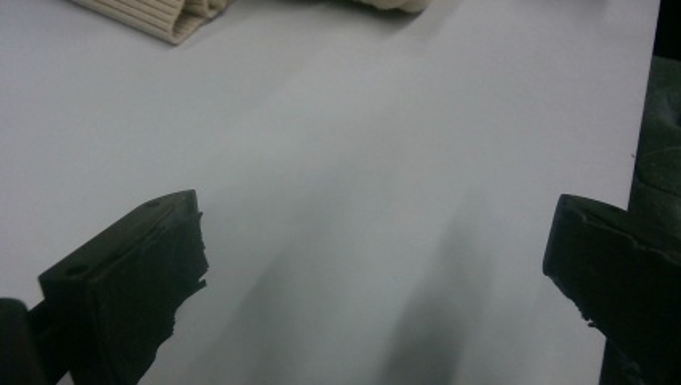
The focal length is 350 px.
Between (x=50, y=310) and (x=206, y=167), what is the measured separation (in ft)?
0.29

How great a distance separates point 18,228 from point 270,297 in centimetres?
8.8

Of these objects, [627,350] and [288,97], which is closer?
[627,350]

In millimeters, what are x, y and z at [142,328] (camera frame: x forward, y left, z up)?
(65, 37, -26)

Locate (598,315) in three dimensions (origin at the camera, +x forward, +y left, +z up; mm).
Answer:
(73, -54, -26)

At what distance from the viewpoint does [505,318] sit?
121mm

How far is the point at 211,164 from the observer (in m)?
0.14

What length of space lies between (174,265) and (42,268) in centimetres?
6.7

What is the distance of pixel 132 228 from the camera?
70mm

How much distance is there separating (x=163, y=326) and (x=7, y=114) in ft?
0.43

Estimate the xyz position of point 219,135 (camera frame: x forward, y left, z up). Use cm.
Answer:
(14.7, 5.1, 2.4)

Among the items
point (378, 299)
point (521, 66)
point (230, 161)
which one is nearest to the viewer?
point (378, 299)

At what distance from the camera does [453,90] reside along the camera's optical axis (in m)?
0.18

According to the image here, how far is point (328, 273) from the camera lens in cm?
12.2

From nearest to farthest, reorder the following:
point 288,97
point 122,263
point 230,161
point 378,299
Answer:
point 122,263 < point 378,299 < point 230,161 < point 288,97

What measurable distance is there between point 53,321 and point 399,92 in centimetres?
15.7

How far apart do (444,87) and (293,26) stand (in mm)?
89

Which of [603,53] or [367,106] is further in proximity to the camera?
[603,53]

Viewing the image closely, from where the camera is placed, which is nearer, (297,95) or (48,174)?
(48,174)

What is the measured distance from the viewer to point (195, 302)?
0.11 metres

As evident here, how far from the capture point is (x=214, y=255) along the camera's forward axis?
0.12 m

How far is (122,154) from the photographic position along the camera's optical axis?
136 mm

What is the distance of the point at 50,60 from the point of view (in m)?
0.16
